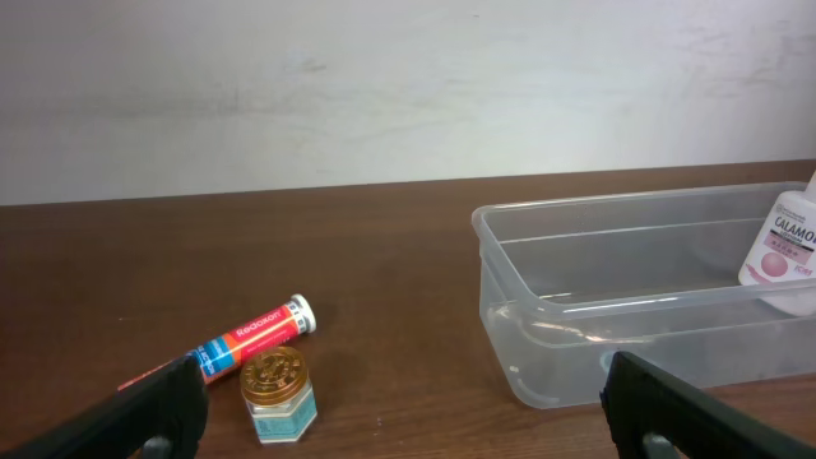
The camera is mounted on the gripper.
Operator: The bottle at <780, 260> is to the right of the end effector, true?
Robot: yep
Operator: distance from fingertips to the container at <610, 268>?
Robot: roughly 334 mm
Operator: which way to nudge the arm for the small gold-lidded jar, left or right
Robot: The small gold-lidded jar? left.
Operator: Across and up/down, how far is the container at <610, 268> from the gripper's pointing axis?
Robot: Move the gripper 182 mm right and 124 mm down.
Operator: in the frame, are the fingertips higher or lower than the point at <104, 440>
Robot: The fingertips are higher in the frame.
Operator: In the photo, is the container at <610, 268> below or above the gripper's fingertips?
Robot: In the photo, the container at <610, 268> is above the gripper's fingertips.
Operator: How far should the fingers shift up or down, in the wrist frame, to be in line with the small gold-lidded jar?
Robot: Moving 117 mm down aligns it.
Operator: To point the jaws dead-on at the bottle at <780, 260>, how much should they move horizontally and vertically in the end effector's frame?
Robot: In the tool frame, pointing the fingers straight at the bottle at <780, 260> calls for a shift of 308 mm right and 100 mm down.
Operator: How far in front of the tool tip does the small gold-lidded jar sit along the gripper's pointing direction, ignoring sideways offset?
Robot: I'd say 107 mm.
